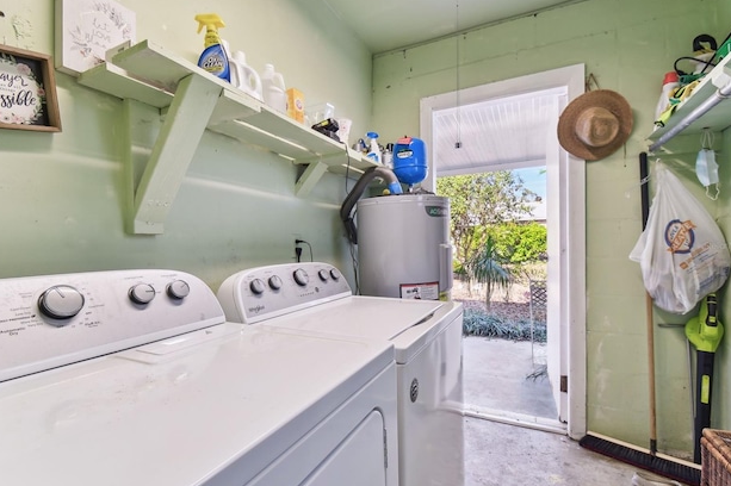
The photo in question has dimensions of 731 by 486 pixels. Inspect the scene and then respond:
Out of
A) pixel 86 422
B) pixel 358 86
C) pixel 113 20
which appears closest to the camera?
pixel 86 422

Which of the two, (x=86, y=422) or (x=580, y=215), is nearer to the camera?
(x=86, y=422)

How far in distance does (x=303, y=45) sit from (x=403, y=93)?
94 centimetres

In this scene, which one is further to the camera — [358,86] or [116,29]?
[358,86]

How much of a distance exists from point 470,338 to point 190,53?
16.0ft

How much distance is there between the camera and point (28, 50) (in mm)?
773

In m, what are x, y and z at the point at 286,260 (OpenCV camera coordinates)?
(-0.37, 0.08, 1.59)

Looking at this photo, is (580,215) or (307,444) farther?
(580,215)

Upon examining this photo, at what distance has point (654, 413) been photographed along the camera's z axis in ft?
5.99

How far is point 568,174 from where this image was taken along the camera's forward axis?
2.04 metres

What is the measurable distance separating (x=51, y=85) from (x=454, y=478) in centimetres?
168

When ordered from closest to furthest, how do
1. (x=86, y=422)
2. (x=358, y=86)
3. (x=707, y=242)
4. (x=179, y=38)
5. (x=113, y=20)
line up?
1. (x=86, y=422)
2. (x=113, y=20)
3. (x=179, y=38)
4. (x=707, y=242)
5. (x=358, y=86)

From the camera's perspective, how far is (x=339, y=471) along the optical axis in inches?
22.0

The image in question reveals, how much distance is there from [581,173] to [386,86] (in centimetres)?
146

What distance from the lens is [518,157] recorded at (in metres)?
4.55

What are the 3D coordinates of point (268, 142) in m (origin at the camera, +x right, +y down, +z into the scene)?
(-0.40, -0.42, 1.41)

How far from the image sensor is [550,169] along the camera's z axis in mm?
2531

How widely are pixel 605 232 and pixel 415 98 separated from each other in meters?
1.52

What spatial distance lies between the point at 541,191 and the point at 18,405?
6.29m

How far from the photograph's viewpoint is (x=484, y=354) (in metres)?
4.17

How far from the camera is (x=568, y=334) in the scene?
2.05 meters

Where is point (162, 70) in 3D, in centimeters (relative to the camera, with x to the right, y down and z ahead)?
(-52, -44, 86)

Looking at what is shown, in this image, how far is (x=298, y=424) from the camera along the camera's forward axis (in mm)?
468
